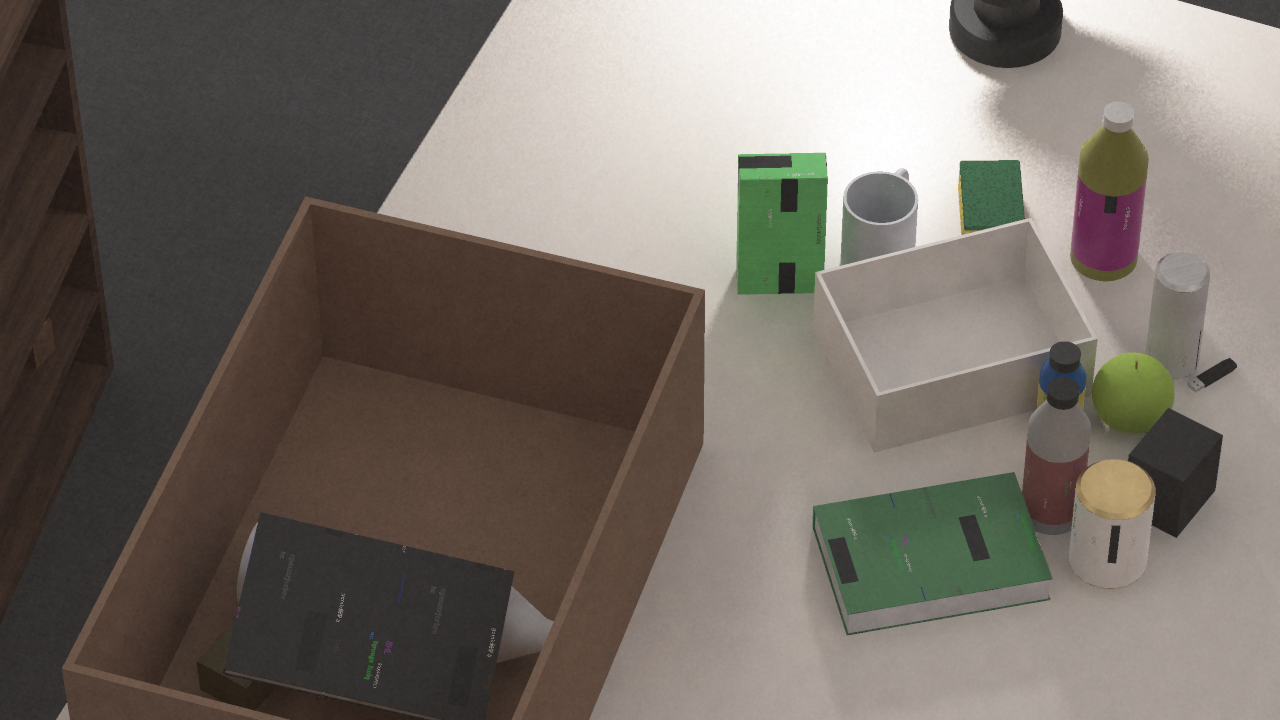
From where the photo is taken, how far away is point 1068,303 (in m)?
4.455

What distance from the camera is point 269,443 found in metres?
4.394

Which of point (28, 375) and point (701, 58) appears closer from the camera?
point (701, 58)

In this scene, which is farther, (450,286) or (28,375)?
(28,375)

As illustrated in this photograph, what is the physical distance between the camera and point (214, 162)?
18.599ft

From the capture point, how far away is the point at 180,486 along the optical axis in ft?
13.619

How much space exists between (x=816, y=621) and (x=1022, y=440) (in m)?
0.305

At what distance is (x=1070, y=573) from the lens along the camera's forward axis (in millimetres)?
4319

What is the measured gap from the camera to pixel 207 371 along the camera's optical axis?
17.834 feet

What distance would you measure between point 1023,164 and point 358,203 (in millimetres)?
1197

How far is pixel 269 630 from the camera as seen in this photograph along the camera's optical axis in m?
4.117

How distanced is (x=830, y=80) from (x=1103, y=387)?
54.6cm

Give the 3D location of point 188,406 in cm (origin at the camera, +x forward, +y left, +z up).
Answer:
(539.9, 53.5, -5.5)

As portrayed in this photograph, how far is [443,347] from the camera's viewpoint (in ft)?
14.552

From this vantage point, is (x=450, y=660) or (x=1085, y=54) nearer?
(x=450, y=660)

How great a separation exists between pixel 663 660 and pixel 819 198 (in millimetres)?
510

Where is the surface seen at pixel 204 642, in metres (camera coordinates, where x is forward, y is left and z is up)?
(4.264, 0.408, -0.265)
